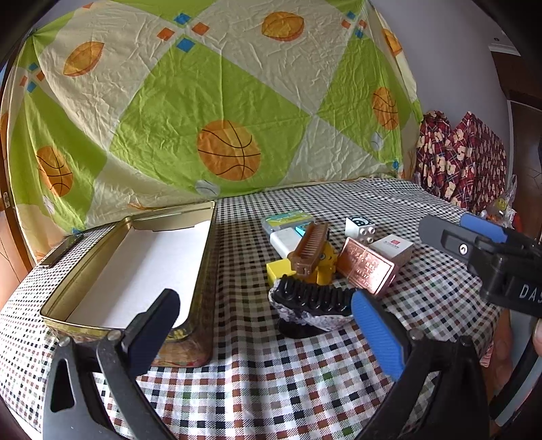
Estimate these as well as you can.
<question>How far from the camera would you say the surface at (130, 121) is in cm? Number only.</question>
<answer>36.2</answer>
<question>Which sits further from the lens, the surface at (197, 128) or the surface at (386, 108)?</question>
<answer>surface at (386, 108)</answer>
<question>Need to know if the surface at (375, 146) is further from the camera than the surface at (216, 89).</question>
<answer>yes</answer>
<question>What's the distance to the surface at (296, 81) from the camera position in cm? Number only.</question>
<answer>43.9</answer>
